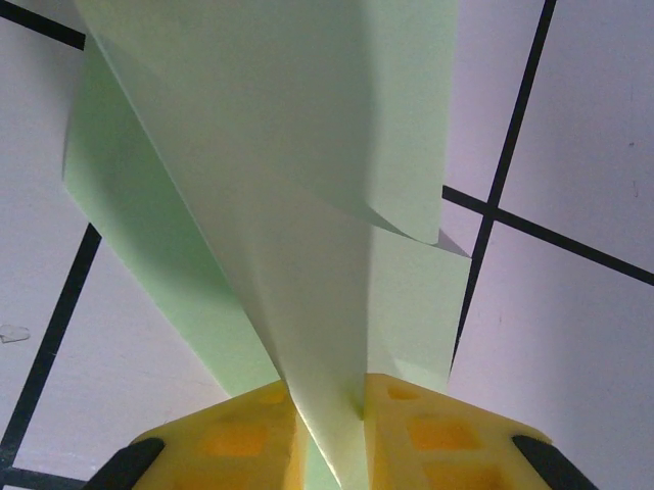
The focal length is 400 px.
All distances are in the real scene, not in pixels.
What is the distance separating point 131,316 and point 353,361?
0.187 feet

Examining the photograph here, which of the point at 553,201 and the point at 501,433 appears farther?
the point at 553,201

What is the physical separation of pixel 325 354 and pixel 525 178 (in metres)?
0.082

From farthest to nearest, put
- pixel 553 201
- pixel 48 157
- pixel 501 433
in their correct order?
pixel 553 201
pixel 48 157
pixel 501 433

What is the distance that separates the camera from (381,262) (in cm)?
10.9

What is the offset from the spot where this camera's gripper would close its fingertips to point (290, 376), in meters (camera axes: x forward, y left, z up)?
(0.011, 0.011, 0.002)

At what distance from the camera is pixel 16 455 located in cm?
9.1

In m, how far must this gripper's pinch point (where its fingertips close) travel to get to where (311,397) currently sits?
0.014

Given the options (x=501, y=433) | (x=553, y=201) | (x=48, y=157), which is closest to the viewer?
(x=501, y=433)

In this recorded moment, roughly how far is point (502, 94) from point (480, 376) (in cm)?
8.6

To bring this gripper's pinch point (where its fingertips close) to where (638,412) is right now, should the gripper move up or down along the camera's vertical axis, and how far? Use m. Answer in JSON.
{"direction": "down", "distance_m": 0.020}

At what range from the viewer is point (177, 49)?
0.100m

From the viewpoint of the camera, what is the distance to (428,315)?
0.372 ft

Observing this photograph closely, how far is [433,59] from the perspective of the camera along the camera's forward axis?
11.7 cm

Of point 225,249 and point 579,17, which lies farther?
point 579,17

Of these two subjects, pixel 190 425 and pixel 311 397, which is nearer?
pixel 190 425

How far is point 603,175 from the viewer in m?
0.132

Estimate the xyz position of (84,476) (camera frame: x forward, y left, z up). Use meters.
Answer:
(0.094, 0.057, -0.054)

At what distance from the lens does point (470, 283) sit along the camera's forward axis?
0.392 ft

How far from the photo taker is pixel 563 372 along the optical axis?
0.415 feet

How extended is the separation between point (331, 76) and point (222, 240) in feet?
0.172

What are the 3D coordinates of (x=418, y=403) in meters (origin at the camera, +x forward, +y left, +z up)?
(0.075, -0.017, -0.029)

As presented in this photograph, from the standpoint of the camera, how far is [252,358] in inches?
4.03

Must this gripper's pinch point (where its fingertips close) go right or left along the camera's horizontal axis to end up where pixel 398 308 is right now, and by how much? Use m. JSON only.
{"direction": "right", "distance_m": 0.017}

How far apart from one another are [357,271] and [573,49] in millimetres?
104

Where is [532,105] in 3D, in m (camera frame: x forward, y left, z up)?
(0.126, -0.065, 0.045)

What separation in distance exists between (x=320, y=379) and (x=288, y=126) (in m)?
0.067
